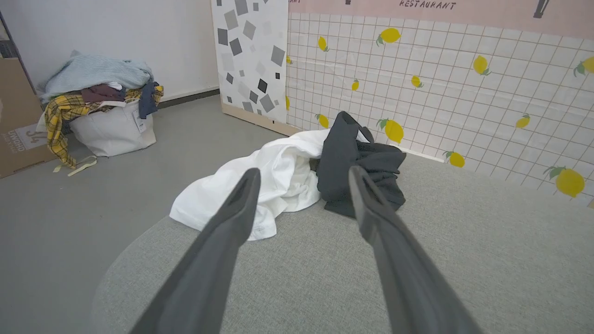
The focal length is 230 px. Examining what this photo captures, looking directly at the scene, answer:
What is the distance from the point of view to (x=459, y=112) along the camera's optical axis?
0.824 metres

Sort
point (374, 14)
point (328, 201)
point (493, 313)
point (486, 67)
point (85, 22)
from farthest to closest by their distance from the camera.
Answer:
point (85, 22), point (374, 14), point (486, 67), point (328, 201), point (493, 313)

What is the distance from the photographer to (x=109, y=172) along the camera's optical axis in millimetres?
1051

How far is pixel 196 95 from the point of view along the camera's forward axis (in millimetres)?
1860

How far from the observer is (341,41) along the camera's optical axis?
0.961 m

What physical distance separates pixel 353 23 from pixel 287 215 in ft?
2.900

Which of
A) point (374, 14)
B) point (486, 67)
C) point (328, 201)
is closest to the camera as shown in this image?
point (328, 201)

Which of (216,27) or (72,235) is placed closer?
(72,235)

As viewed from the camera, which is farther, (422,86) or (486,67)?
(422,86)

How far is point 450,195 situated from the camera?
1.177ft

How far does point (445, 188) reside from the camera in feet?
1.236

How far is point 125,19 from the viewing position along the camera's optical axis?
1291mm

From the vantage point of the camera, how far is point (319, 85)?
110.3 centimetres

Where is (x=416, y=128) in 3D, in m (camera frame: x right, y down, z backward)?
(0.497, -0.124, -0.933)

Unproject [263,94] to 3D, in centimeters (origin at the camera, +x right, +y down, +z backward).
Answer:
(-18.6, -37.5, -132.9)

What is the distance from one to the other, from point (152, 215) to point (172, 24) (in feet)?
4.341

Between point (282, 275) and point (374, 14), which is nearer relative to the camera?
point (282, 275)

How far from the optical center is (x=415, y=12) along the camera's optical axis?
0.777 m

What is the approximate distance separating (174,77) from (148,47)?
252mm

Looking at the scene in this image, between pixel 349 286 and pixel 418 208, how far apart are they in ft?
0.549

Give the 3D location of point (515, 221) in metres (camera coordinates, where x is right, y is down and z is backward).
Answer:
(0.312, 0.090, -0.309)

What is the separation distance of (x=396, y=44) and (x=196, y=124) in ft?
4.131

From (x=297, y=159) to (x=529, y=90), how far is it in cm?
84.2
